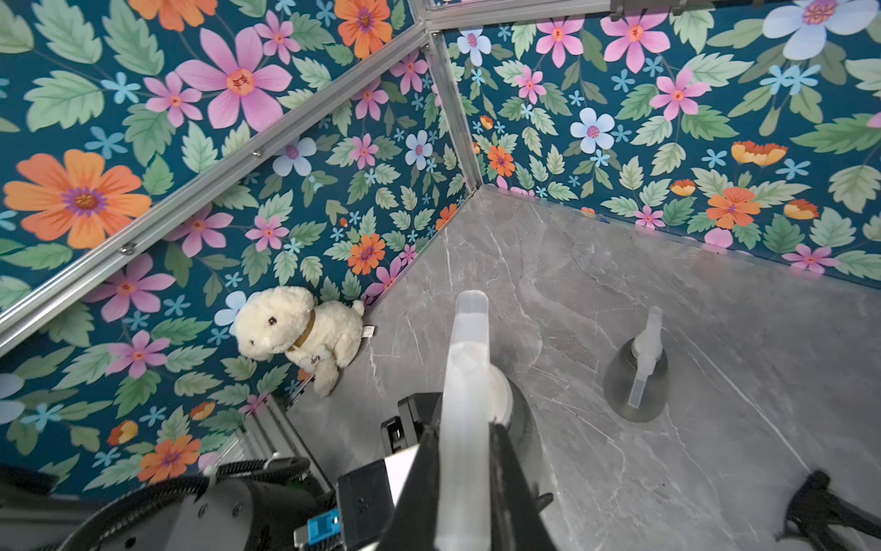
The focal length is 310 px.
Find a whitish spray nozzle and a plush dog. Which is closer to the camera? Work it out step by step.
Whitish spray nozzle: at (647, 349), depth ≈ 32.8 cm
Plush dog: at (280, 322), depth ≈ 55.9 cm
Comparison: 32.8 < 55.9
Closer: whitish spray nozzle
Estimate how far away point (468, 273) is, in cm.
68.6
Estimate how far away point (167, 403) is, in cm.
54.8
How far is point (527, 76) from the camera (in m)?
0.607
